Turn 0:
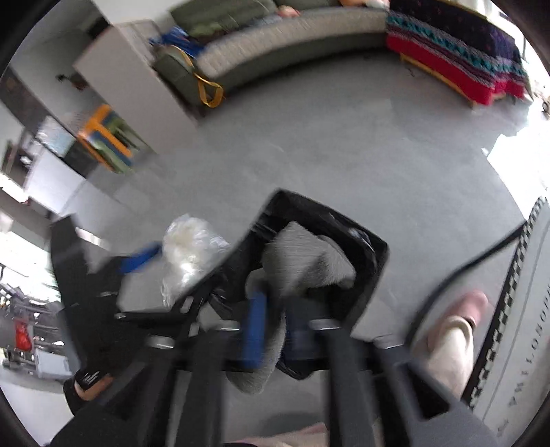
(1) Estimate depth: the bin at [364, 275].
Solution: Approx. 422 mm
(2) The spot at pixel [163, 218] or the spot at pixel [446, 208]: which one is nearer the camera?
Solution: The spot at pixel [446, 208]
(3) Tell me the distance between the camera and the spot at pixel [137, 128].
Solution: Approx. 1009 mm
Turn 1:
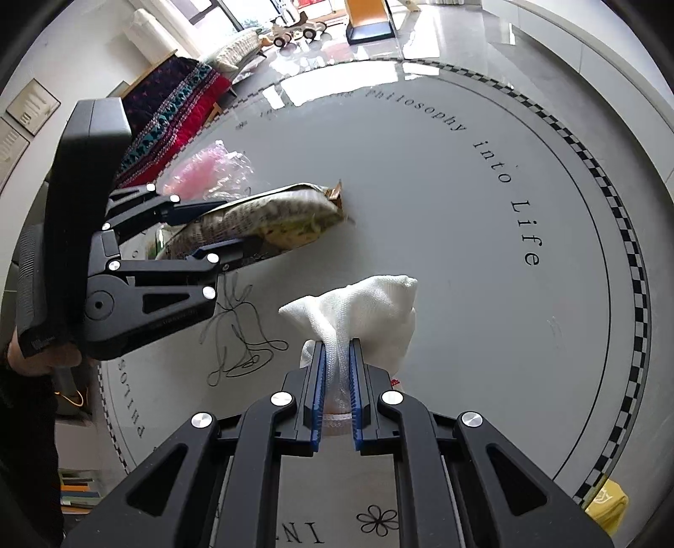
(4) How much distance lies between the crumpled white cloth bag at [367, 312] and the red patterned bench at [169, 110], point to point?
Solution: Approx. 1634 mm
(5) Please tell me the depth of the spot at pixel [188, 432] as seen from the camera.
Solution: Approx. 55 mm
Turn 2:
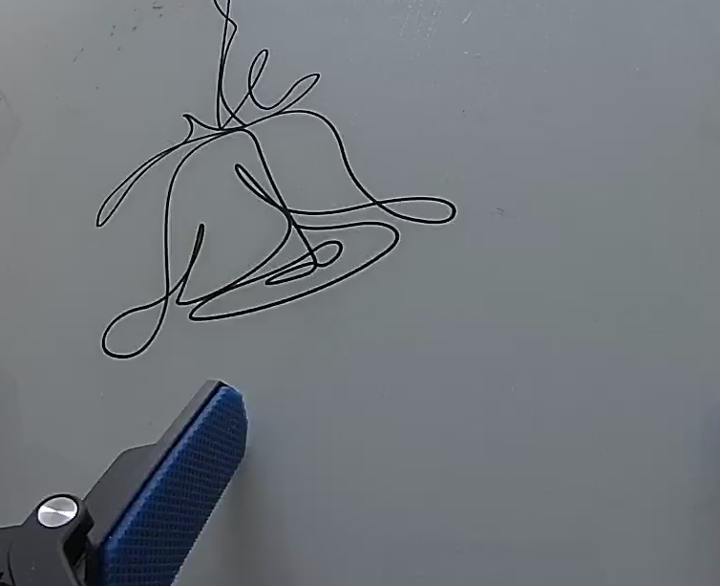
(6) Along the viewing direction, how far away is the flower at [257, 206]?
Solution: Approx. 145 mm
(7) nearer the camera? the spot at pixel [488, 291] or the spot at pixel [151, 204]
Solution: The spot at pixel [488, 291]
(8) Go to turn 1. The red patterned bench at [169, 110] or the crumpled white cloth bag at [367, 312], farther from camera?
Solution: The red patterned bench
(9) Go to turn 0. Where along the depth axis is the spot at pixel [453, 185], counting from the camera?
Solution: Approx. 600 mm
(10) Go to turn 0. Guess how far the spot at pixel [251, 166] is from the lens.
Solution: Approx. 927 mm
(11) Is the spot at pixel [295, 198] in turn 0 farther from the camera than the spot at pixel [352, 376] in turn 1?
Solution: Yes
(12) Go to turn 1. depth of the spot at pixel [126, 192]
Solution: Approx. 137 mm
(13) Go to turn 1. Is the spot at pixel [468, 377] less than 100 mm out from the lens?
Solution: No
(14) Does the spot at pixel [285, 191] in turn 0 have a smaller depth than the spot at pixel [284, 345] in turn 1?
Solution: No
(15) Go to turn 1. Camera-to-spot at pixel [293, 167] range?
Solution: Approx. 263 mm
